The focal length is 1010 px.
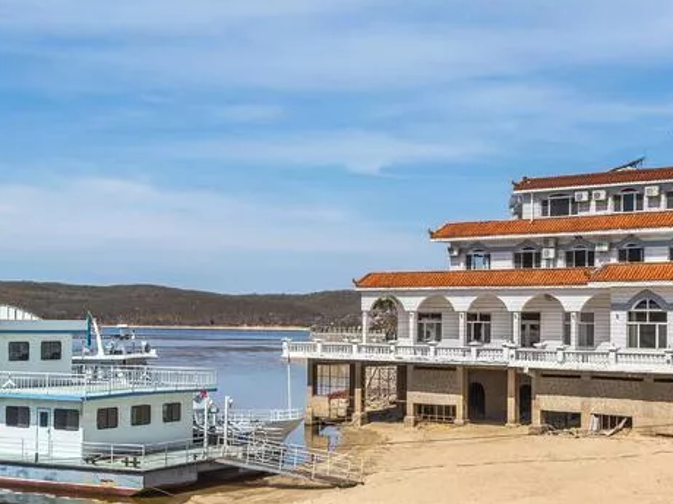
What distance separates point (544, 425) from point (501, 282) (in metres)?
7.18

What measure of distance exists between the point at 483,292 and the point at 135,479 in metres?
19.8

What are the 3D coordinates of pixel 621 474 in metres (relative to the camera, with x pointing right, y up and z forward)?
(8.35, -6.54, 29.86)

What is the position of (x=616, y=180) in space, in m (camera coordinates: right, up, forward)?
(13.58, 3.46, 49.90)

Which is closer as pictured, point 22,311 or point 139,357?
point 22,311

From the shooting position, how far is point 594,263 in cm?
4801

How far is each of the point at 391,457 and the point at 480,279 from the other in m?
11.6

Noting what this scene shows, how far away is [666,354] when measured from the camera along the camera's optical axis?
37805 millimetres

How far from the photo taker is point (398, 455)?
37.4 m

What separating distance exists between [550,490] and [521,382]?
55.6 feet

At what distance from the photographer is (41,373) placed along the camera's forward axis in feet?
121

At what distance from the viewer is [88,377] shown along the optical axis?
36.1m

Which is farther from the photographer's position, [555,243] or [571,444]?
[555,243]

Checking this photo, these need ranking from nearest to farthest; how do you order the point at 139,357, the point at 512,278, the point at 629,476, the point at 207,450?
the point at 629,476, the point at 207,450, the point at 512,278, the point at 139,357

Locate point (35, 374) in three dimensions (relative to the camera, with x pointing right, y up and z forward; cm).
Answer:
(-1087, -444, 3570)

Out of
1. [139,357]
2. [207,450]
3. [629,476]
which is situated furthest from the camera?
[139,357]

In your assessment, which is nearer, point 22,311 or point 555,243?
point 22,311

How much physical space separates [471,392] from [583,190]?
11854 millimetres

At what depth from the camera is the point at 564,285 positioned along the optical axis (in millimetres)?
42941

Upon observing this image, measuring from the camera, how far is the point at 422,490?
95.9 ft

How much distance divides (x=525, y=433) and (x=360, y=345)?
371 inches

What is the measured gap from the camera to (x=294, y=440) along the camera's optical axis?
48.5m

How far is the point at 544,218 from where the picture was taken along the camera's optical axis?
170 ft
